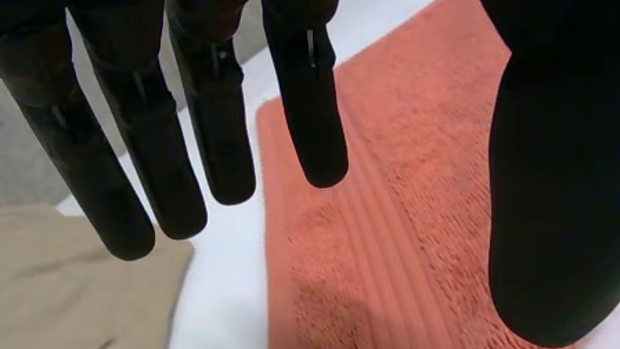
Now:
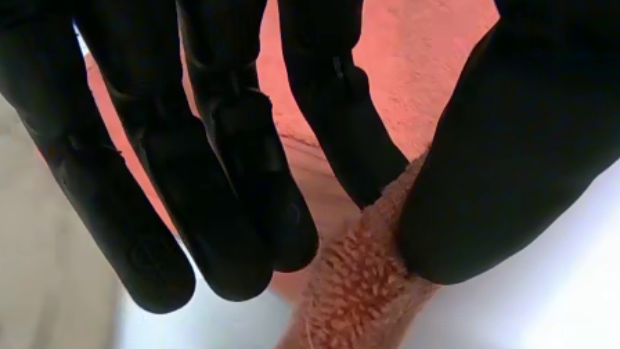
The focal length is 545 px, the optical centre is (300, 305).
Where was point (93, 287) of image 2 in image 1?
out of view
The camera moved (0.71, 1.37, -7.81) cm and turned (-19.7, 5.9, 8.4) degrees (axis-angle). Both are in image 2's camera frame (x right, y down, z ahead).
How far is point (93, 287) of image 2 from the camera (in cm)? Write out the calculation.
In image 1: out of view, so can't triangulate
Estimated depth ≈ 32.0 cm
